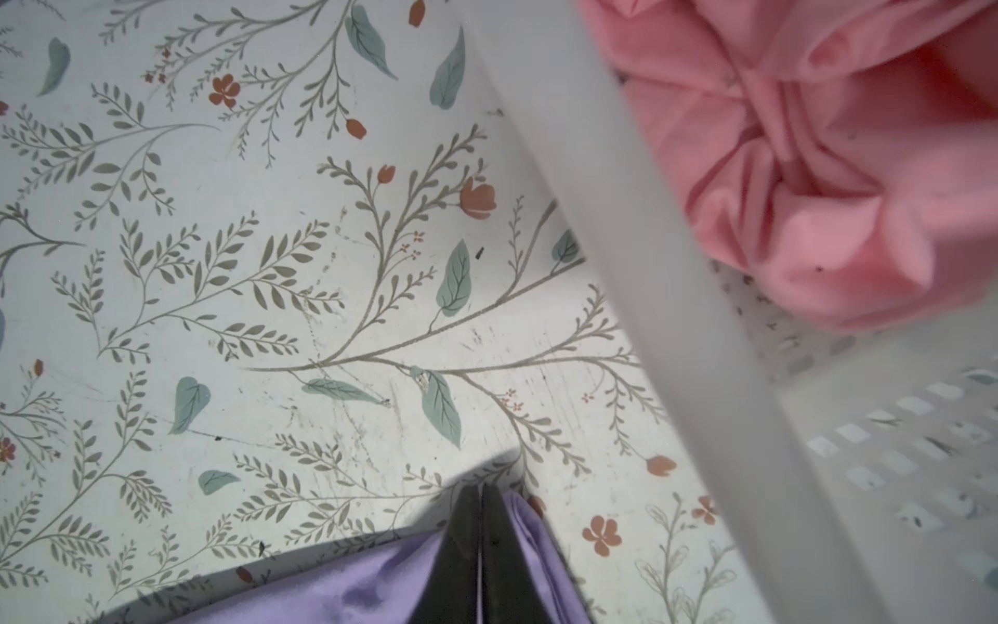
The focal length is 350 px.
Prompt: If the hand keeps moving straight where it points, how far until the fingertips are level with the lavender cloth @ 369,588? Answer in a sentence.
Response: The forward offset of the lavender cloth @ 369,588 from the gripper's fingertips along the tool axis is 2.9 cm.

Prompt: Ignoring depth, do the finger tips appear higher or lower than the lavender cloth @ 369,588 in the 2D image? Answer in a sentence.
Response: In the 2D image, the finger tips appear higher than the lavender cloth @ 369,588.

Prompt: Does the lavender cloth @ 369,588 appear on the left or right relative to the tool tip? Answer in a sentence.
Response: To grasp the lavender cloth @ 369,588, the jaws have to slide left.

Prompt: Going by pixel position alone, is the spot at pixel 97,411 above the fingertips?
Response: Yes.

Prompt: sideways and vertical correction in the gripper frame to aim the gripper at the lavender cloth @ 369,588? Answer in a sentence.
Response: The in-plane displacement from the gripper axis to the lavender cloth @ 369,588 amounts to 5.1 cm left and 9.7 cm down.

